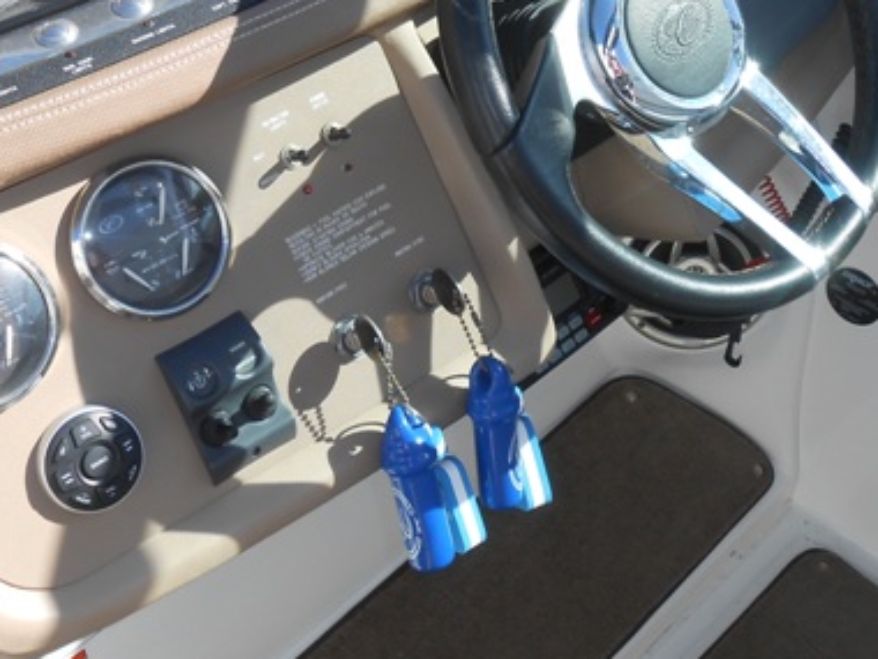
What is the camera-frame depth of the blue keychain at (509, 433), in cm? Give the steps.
Edge pixels: (484, 354), (523, 512)
True span across the view ~ 11.3 cm
Span in pixels = sqrt((523 - 484)**2 + (512 - 354)**2) = 163 px
Focal length ~ 1390 px
Distance = focal length * true span / span in pixels = 1390 * 11.3 / 163 = 96.4 cm
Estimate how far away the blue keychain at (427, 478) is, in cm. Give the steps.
Edge pixels: (401, 403), (448, 567)
True span across the view ~ 11.4 cm
Span in pixels = sqrt((448 - 401)**2 + (567 - 403)**2) = 171 px
Distance = focal length * true span / span in pixels = 1390 * 11.4 / 171 = 92.7 cm
